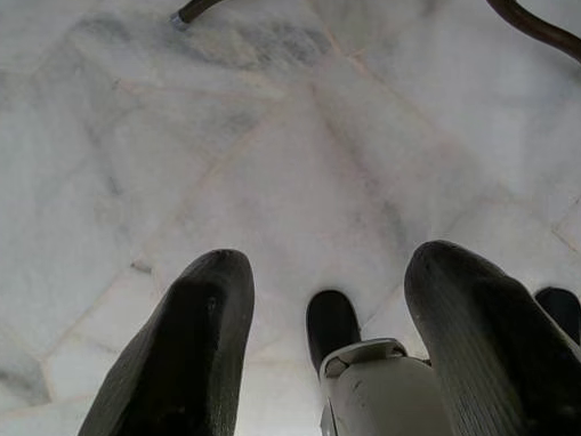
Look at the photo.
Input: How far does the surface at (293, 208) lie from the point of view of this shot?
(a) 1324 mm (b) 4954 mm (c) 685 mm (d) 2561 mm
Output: (c)
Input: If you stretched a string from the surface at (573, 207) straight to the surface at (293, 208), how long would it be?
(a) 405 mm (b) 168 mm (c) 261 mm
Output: (a)
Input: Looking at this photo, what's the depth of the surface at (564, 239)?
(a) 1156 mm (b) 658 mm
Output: (b)
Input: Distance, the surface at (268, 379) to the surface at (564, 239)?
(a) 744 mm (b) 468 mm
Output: (b)
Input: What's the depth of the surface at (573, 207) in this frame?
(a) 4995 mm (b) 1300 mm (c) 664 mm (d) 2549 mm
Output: (c)
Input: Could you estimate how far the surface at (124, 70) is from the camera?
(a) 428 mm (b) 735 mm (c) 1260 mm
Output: (b)
